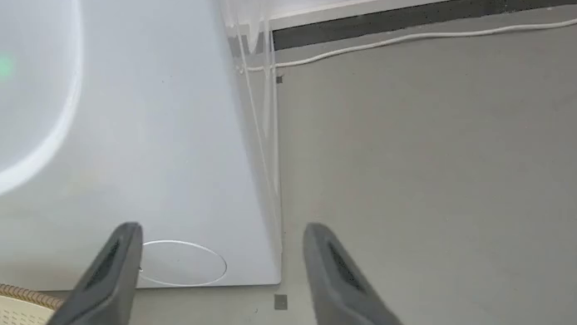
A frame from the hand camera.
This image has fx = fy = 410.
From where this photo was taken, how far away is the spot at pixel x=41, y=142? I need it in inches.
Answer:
Its depth is about 12.3 in.
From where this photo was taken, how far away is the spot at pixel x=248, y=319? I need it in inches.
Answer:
Its depth is about 19.4 in.
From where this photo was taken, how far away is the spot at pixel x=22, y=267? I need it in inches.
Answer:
Its depth is about 17.5 in.
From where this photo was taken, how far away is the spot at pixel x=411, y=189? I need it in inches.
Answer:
Its depth is about 24.0 in.
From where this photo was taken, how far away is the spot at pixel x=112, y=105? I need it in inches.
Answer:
Its depth is about 10.7 in.
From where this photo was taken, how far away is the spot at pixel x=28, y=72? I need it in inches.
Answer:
Its depth is about 10.7 in.
